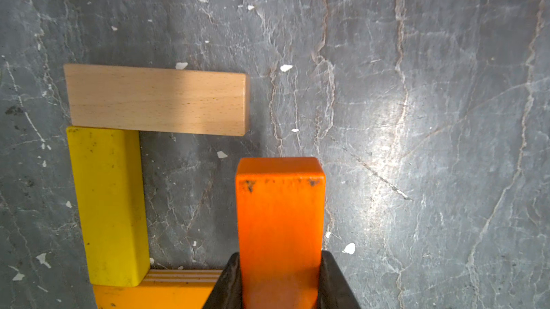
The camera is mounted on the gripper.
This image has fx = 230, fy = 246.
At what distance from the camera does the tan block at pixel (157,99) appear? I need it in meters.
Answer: The z-distance from the camera to the tan block at pixel (157,99) is 0.112 m.
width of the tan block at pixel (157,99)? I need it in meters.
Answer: Edge to edge, the tan block at pixel (157,99) spans 0.029 m.
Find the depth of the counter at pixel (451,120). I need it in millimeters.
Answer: The range from the camera to the counter at pixel (451,120) is 125 mm.
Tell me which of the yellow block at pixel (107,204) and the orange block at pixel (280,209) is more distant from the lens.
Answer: For the yellow block at pixel (107,204) versus the orange block at pixel (280,209), the deeper object is the yellow block.
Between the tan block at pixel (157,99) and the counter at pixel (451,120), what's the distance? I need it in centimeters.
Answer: The tan block at pixel (157,99) and the counter at pixel (451,120) are 15.5 cm apart.
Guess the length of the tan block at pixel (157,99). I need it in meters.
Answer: The maximum extent of the tan block at pixel (157,99) is roughly 0.089 m.
